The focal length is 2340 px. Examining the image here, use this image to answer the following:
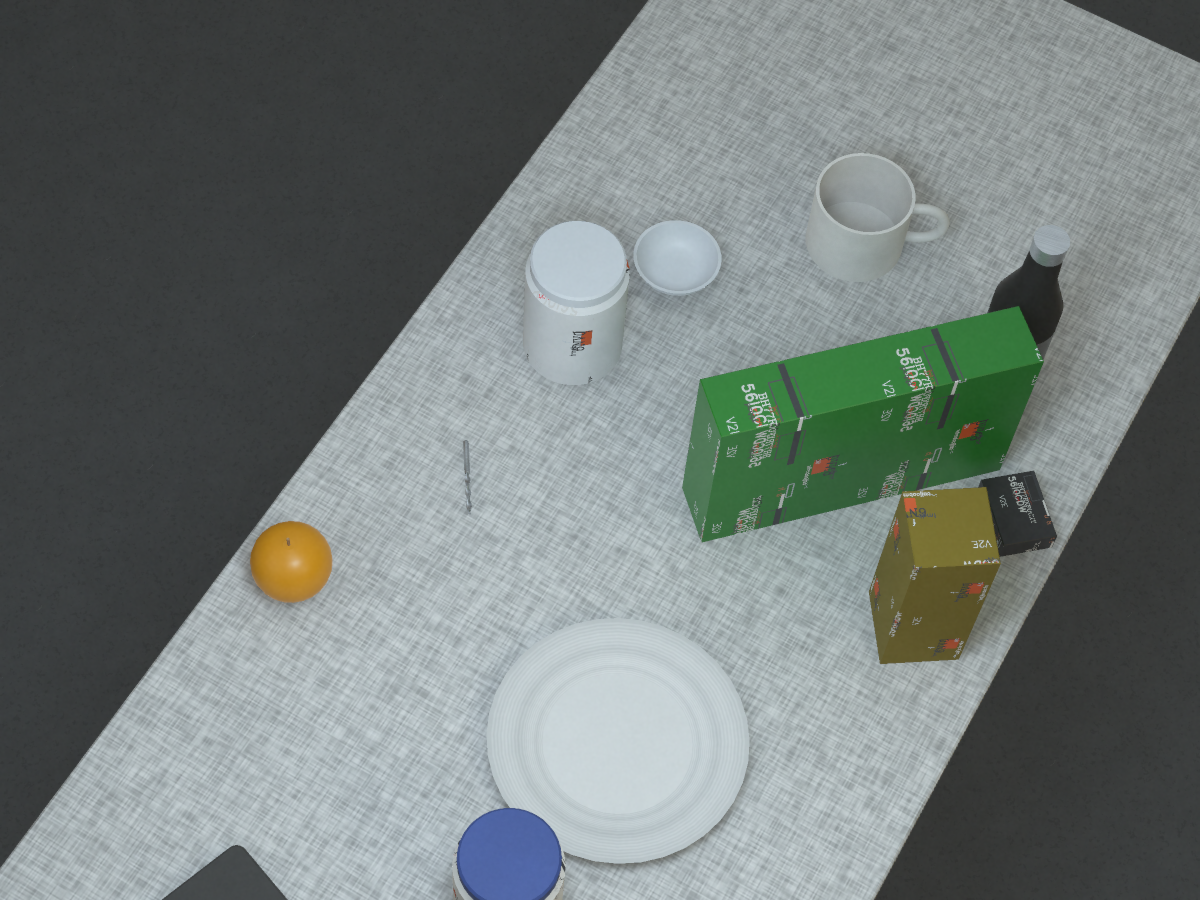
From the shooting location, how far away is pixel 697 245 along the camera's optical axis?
2.165 m

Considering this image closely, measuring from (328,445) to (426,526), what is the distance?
0.118m

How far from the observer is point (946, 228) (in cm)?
214.8

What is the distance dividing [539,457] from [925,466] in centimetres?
33.7

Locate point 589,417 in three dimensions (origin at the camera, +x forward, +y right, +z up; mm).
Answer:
(2082, -9, 29)

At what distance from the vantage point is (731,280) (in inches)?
85.09

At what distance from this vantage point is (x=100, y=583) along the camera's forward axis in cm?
273.4

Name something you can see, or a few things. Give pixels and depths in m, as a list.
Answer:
- plate (619,739): 1.928 m

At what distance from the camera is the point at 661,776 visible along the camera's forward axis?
1914 millimetres

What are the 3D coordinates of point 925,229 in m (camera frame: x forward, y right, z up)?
(2.200, 0.306, 0.208)

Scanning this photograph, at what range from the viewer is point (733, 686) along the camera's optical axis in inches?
76.51

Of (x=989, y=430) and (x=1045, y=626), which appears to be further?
(x=1045, y=626)

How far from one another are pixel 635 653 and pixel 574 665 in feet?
0.172

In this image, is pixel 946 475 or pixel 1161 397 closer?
pixel 946 475

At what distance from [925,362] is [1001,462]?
0.196 m

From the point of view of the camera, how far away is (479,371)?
6.890 feet

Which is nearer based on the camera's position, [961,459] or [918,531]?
[918,531]

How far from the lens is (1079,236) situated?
7.233 feet
